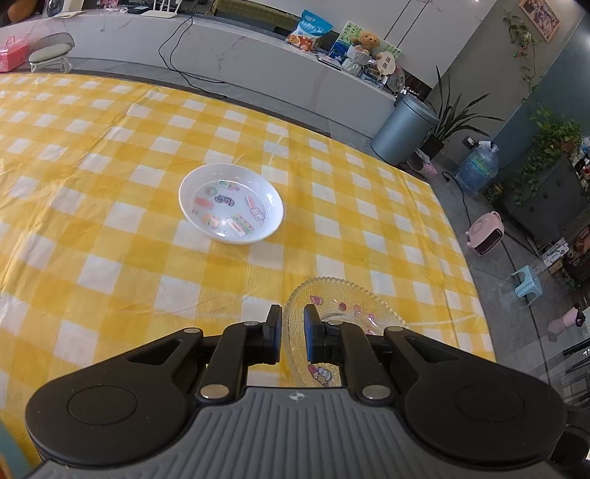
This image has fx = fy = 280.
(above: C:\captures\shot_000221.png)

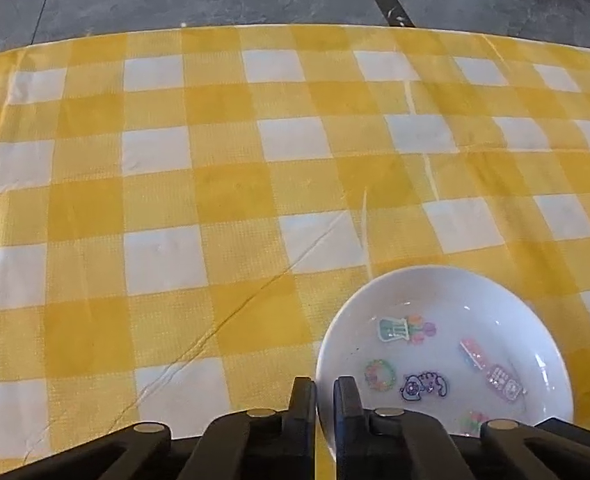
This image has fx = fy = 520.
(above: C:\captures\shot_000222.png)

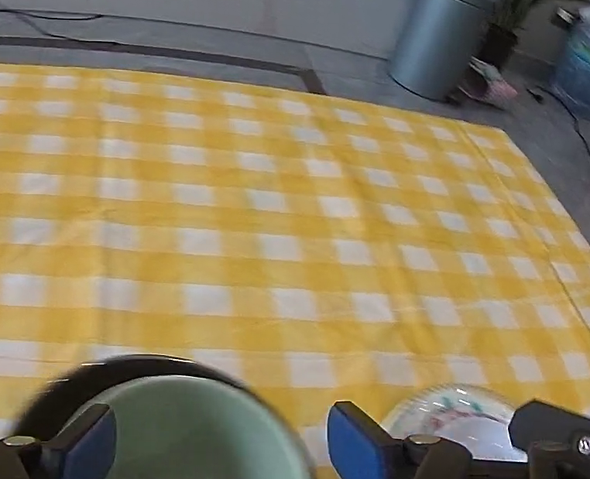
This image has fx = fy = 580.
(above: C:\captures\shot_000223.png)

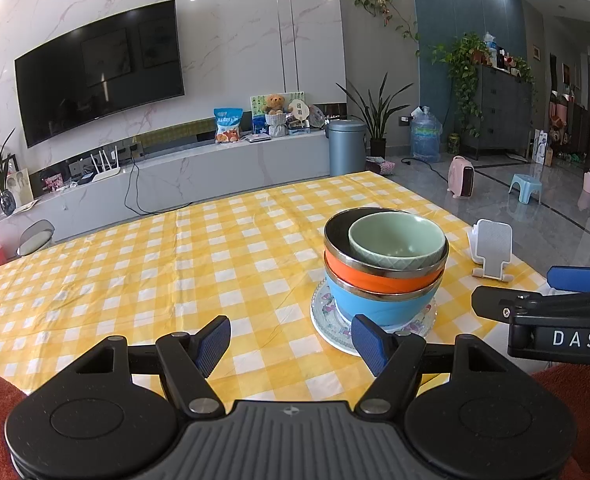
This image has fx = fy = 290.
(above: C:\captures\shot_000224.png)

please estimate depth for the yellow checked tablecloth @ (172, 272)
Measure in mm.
439 millimetres
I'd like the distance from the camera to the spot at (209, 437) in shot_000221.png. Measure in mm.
43 millimetres
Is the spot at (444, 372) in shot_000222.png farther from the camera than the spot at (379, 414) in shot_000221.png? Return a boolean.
true
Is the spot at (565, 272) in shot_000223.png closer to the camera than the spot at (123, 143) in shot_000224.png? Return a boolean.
true
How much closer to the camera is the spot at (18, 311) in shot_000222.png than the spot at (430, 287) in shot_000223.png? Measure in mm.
301 millimetres
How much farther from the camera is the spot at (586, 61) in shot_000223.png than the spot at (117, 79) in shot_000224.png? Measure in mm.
749 millimetres
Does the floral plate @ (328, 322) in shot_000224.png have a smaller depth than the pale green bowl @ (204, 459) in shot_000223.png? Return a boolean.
false
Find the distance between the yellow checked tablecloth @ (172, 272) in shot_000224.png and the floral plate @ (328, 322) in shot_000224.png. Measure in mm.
270 millimetres
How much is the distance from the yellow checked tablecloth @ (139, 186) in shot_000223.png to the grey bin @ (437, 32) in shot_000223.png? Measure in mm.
1460 millimetres
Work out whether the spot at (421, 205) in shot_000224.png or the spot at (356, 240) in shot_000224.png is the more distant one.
the spot at (421, 205) in shot_000224.png
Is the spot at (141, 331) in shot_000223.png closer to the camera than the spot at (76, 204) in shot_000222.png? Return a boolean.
false
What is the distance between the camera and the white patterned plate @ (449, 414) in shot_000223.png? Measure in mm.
363 millimetres
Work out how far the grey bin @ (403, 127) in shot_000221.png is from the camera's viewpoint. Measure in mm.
1319 millimetres
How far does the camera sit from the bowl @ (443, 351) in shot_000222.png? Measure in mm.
179 millimetres
